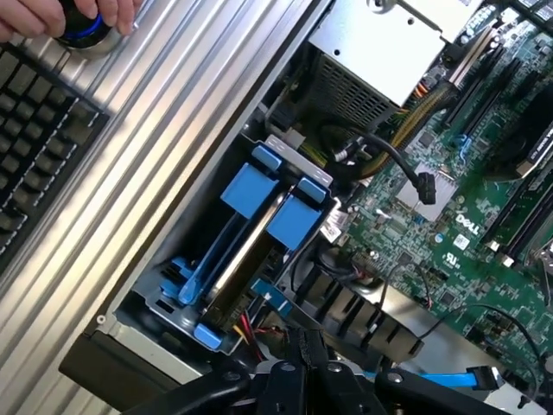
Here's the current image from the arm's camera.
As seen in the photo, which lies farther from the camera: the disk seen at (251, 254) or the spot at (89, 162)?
the spot at (89, 162)
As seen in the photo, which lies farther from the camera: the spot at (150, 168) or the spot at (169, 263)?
the spot at (150, 168)
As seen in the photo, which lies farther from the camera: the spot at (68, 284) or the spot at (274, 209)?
the spot at (68, 284)
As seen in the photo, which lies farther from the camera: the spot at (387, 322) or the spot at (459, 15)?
the spot at (387, 322)
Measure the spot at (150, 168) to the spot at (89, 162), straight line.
about 6.5 centimeters
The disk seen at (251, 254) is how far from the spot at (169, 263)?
about 7.3 centimeters
